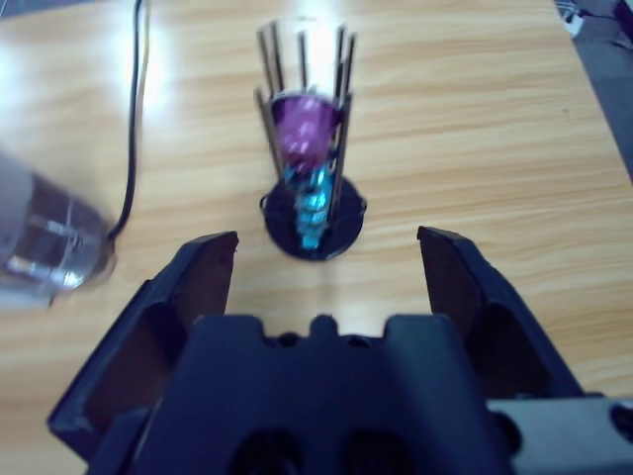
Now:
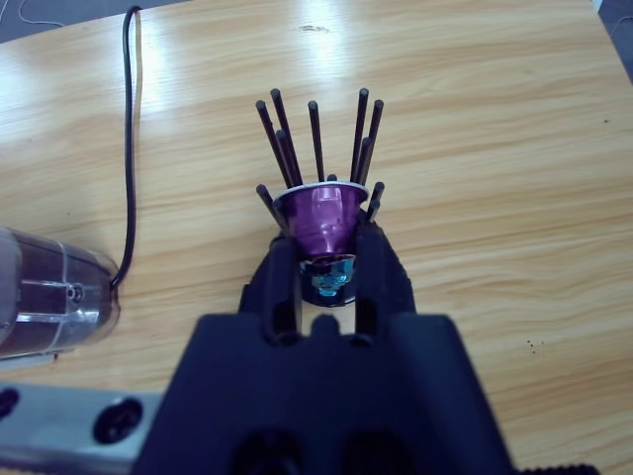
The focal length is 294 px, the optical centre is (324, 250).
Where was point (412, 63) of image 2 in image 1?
[394, 54]
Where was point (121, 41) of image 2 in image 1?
[129, 22]
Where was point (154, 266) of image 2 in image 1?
[151, 221]
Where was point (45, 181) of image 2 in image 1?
[51, 142]
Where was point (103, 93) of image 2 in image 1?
[110, 67]
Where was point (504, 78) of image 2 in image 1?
[475, 70]
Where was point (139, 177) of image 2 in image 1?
[141, 141]
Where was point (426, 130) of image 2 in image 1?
[404, 111]
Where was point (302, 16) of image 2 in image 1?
[296, 8]
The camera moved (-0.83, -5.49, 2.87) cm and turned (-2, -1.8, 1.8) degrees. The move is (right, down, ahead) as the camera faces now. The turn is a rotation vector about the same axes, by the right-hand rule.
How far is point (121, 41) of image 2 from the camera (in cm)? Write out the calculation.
Match in image 1: (129, 22)
Lens distortion: too large to triangulate
Estimated depth ~ 36.1 cm
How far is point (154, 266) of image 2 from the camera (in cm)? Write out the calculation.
Match in image 1: (151, 221)
Lens distortion: small
With the camera's turn undone = (151, 221) rotated by (2, 1.8, -1.8) degrees = (162, 216)
Disparity in y = 216 - 266 = -50 px
Pixels from centre = 216 - 250 = -34 px
Depth = (focal length * move down - pixels from centre * move ahead) / disparity = (294 * (-5.49) - (-34) * 2.87) / (-50) = (-1614.06 - (-97.58)) / (-50) = -1516.48 / (-50) = 30.3 cm
